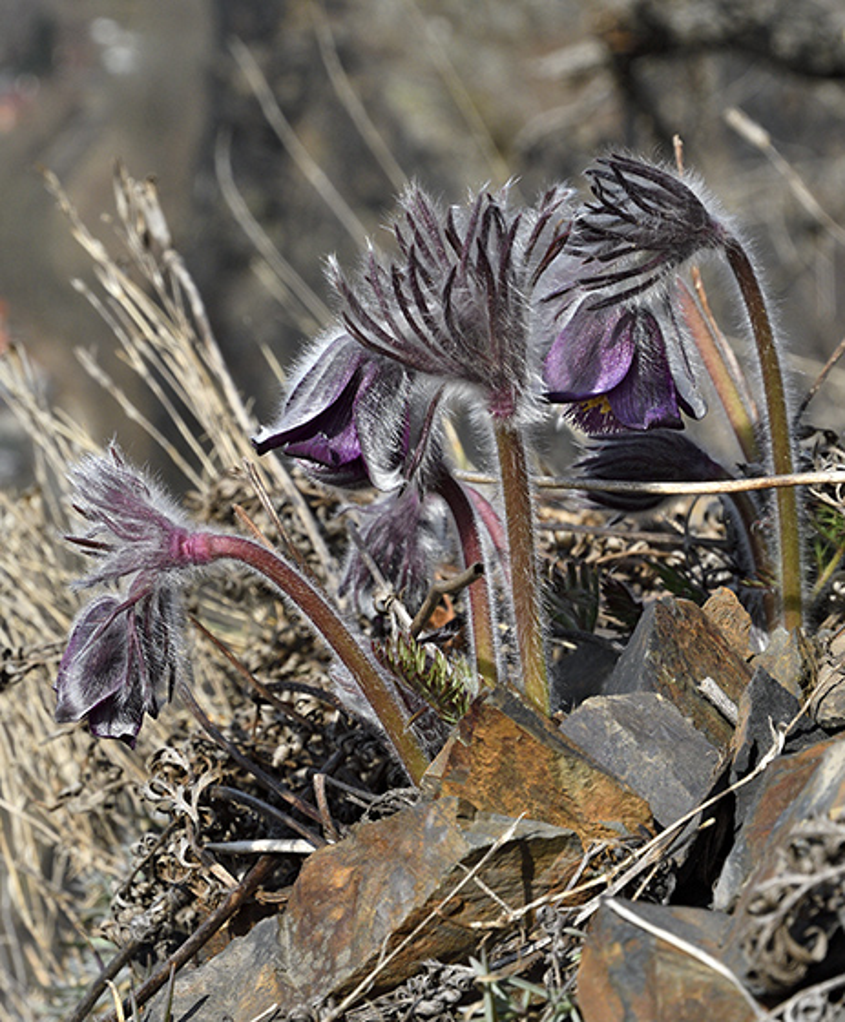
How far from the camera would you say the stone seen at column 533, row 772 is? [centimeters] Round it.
Roughly 31 centimeters from the viewpoint.
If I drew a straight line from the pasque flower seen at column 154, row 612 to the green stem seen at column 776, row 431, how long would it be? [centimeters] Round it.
About 13 centimeters apart.
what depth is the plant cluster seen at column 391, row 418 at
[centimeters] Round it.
Approximately 32 centimeters.
